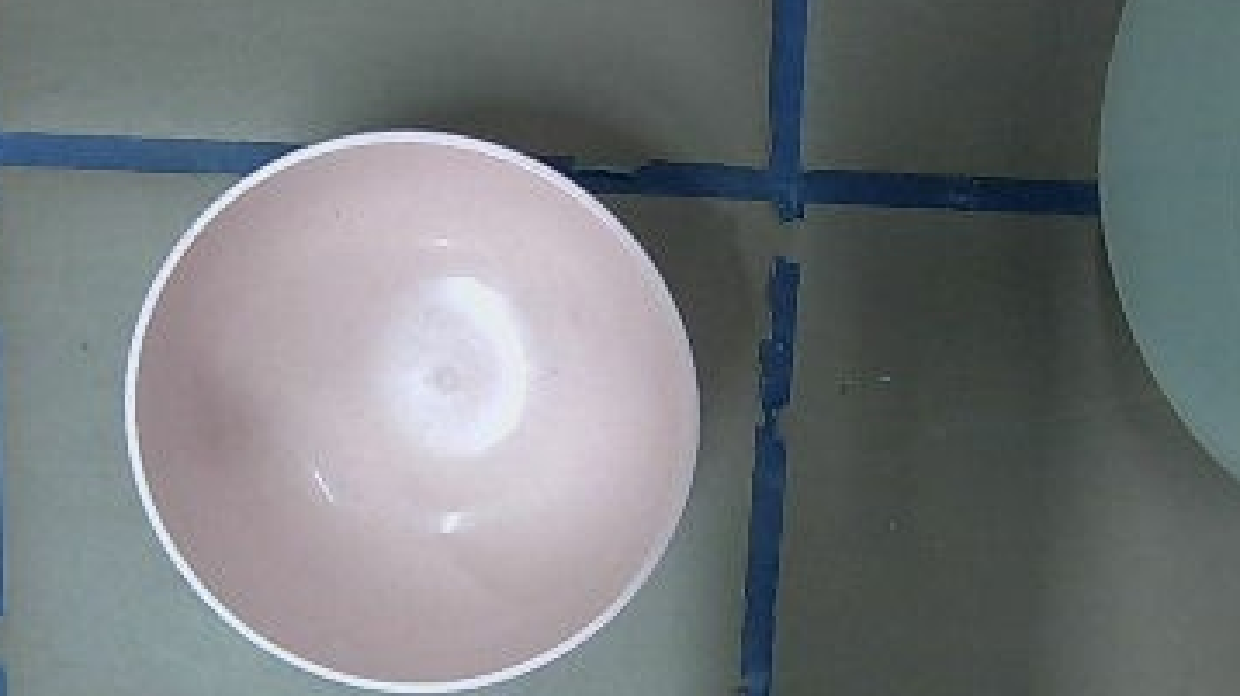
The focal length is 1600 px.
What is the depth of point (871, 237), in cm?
47.5
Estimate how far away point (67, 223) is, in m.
0.474
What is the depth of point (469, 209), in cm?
44.2
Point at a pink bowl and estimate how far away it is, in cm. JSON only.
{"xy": [413, 413], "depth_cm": 47.5}
